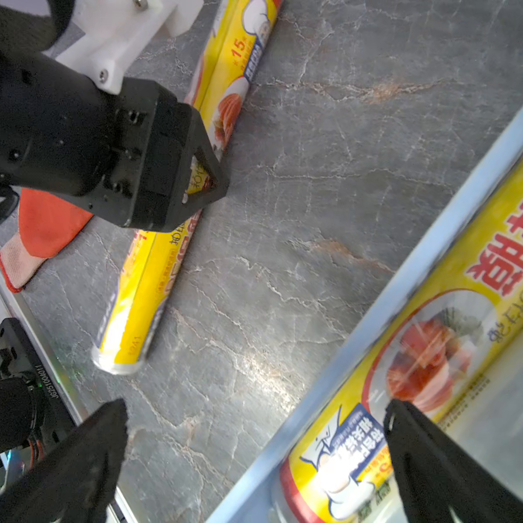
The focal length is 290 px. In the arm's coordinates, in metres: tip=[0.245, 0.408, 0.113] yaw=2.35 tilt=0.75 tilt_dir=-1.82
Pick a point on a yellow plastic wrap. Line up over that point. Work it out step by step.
Yellow plastic wrap: pixel (244, 22)
Going straight down, the gripper lands at: (322, 367)
Error right in the image ≈ -0.040 m
Error up in the image ≈ 0.217 m
Image right, in the arm's axes = (cos(yaw), sin(yaw)) = (cos(2.35), sin(2.35)) = (-0.703, 0.711)
Image up, in the arm's axes = (-sin(yaw), cos(yaw)) = (-0.711, -0.703)
Move = error right · image right + error up · image up = -0.040 · (-0.703, 0.711) + 0.217 · (-0.711, -0.703) = (-0.126, -0.181) m
Goal = tip + move = (0.245, 0.408) + (-0.126, -0.181) = (0.119, 0.227) m
Distance to move = √((-0.126)² + (-0.181)²) = 0.221 m
Lined up before moving (within 0.02 m)? 0.221 ≥ 0.02, so no
